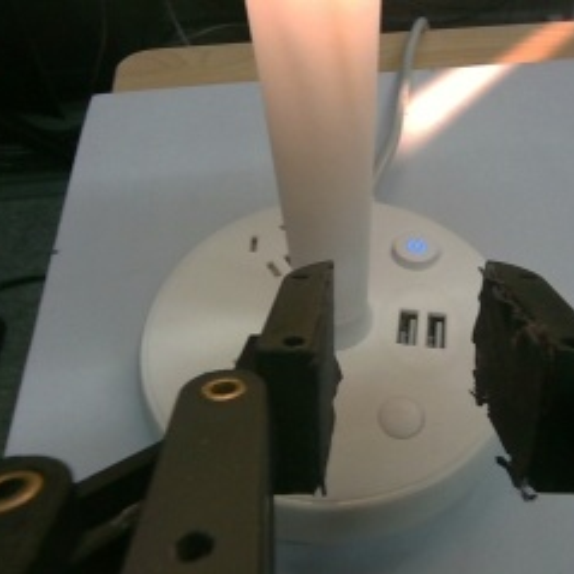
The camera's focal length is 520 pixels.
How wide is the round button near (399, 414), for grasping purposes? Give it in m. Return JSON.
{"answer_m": 0.01}
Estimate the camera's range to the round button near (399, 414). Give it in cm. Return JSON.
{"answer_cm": 14}
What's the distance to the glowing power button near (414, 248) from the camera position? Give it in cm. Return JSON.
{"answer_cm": 18}
